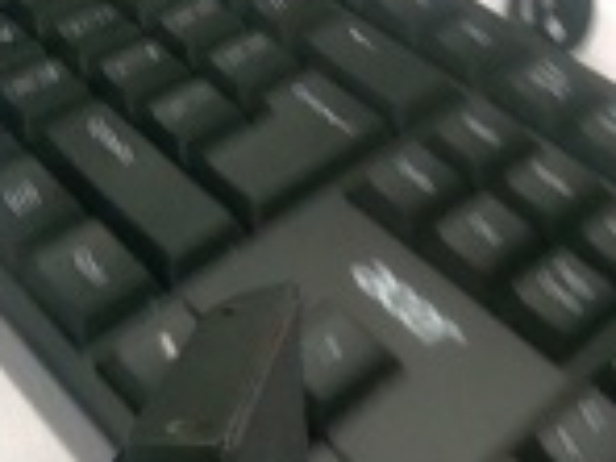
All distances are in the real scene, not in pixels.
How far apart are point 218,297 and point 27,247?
0.037m

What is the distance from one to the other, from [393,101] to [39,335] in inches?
3.26

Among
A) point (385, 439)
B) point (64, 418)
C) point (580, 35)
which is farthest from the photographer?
point (580, 35)

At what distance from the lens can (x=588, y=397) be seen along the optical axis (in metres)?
0.141

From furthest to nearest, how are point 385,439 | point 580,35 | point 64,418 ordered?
point 580,35 > point 64,418 > point 385,439

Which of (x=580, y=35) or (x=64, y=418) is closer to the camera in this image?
(x=64, y=418)

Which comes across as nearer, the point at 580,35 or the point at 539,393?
the point at 539,393

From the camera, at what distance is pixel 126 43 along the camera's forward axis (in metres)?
0.212

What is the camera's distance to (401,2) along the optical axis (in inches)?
8.37

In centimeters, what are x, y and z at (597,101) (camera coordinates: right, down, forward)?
(6.1, -2.7, 18.8)

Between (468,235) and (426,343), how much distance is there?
0.077 ft

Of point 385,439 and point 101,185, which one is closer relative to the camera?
point 385,439

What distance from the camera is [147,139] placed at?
196 mm

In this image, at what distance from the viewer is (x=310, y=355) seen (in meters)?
0.151

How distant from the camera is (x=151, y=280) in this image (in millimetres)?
166

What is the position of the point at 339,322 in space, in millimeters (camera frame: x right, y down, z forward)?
(6, 16, 156)

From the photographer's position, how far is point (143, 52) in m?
0.207

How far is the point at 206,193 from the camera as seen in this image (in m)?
0.178

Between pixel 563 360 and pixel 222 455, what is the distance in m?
0.093

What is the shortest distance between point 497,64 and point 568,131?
0.085 feet

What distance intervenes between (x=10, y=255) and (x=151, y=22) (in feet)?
0.237

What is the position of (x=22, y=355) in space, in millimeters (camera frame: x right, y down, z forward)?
(-52, 24, 174)

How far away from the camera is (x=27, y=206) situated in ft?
0.587
